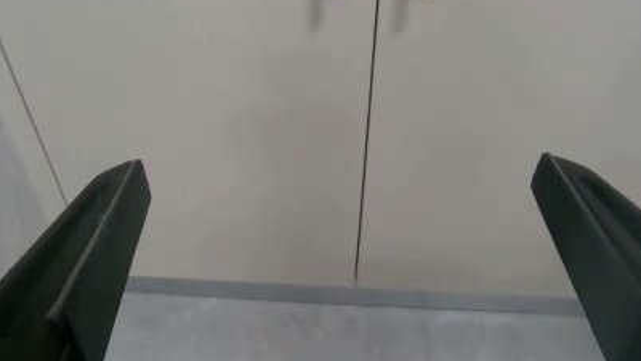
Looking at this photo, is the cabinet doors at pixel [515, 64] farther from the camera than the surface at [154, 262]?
No
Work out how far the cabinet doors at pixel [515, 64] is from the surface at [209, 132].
About 334 millimeters
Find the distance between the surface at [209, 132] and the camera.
About 592 millimeters
